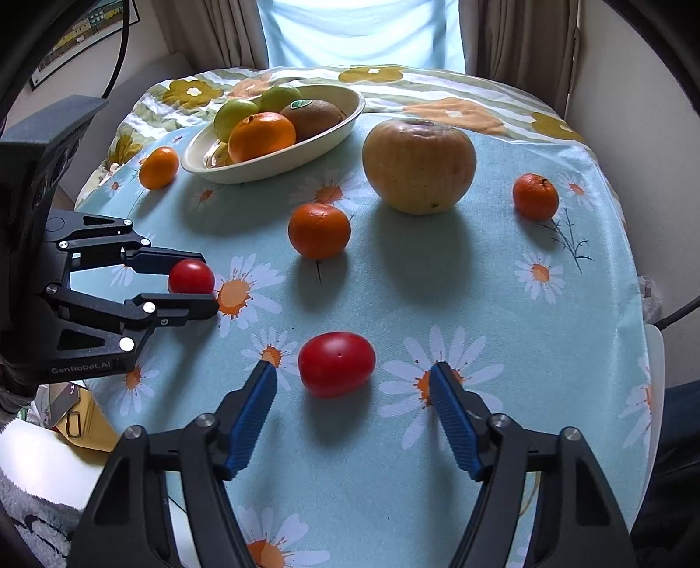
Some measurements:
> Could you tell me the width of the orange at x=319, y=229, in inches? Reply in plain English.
The orange at x=319, y=229 measures 1.4 inches across.
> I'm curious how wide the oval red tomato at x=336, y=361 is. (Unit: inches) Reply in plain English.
The oval red tomato at x=336, y=361 is approximately 1.3 inches in width.
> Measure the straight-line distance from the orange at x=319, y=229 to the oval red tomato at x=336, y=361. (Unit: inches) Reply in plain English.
A straight line from the orange at x=319, y=229 to the oval red tomato at x=336, y=361 would be 2.8 inches long.
